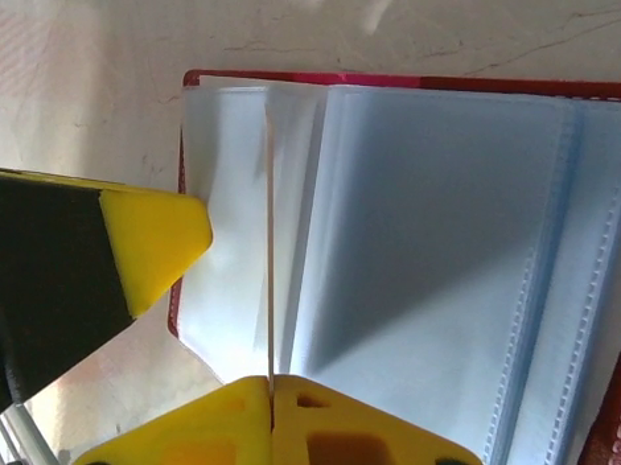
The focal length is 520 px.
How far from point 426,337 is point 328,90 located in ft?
0.23

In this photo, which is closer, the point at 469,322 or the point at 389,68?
the point at 469,322

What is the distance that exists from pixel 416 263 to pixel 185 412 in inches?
2.49

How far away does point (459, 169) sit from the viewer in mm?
111

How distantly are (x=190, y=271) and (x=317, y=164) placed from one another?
7.4 centimetres

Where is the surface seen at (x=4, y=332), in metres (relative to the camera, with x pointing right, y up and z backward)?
(-0.075, -0.025, -0.121)

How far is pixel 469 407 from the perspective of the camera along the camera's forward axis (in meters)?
0.11

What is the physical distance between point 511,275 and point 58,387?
0.986ft

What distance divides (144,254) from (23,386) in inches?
1.73

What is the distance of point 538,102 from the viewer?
0.10 metres

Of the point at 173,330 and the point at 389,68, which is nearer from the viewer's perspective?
the point at 389,68

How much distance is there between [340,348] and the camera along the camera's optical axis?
0.14 metres

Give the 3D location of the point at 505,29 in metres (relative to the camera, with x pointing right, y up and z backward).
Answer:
(0.041, 0.043, -0.112)

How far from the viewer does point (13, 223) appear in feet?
0.39

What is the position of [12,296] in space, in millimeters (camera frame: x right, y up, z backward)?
(-73, -16, -121)

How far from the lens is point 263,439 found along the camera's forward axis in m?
0.07

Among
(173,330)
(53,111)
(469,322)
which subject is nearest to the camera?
(469,322)

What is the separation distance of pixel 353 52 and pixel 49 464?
32.8 cm

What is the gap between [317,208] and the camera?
144 millimetres

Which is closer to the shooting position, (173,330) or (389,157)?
(389,157)

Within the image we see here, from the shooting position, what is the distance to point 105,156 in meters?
0.26

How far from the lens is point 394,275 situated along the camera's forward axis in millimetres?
124

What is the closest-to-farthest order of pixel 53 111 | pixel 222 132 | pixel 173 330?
pixel 222 132 < pixel 173 330 < pixel 53 111
